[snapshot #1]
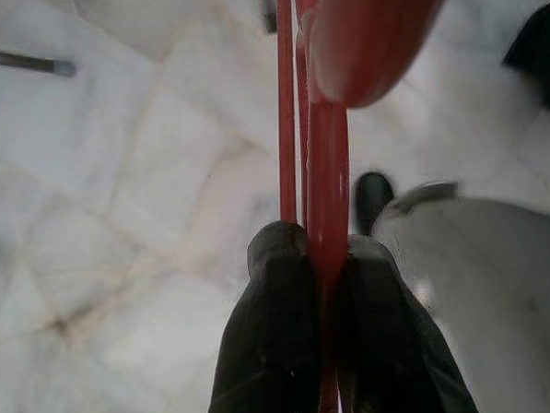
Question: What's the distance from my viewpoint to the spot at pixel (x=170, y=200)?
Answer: 0.653 meters

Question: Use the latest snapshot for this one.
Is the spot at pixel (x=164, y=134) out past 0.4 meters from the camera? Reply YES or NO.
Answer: YES

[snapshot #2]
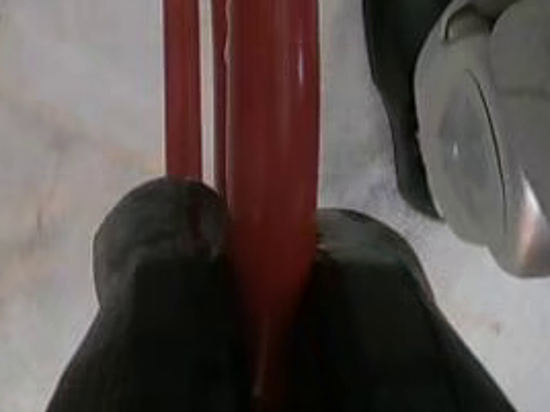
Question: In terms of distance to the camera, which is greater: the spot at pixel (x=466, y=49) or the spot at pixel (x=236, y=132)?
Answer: the spot at pixel (x=466, y=49)

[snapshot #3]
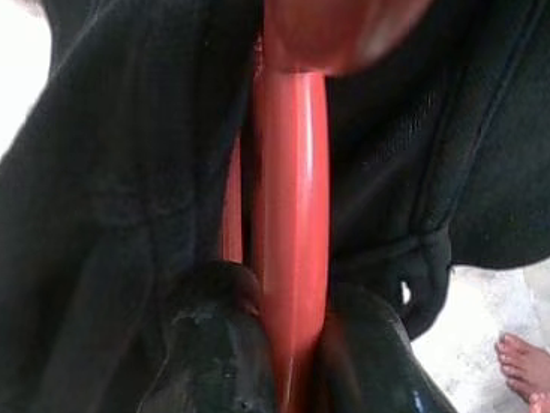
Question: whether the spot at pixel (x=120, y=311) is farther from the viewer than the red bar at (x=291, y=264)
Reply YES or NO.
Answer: YES

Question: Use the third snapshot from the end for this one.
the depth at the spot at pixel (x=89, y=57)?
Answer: 0.642 meters

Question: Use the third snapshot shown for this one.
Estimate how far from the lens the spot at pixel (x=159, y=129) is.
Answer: 0.097 meters

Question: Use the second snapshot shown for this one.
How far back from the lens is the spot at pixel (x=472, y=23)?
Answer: 0.373 meters

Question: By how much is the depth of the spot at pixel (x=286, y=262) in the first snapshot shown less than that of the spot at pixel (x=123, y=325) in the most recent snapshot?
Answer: 0.058 meters

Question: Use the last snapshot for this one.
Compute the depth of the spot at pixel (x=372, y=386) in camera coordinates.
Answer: 0.067 meters

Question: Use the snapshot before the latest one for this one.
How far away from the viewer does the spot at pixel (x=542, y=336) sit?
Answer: 0.648 meters

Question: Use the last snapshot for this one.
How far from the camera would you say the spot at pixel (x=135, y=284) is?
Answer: 0.122 meters

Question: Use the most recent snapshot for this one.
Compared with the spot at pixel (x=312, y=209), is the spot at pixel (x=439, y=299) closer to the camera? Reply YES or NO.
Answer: NO

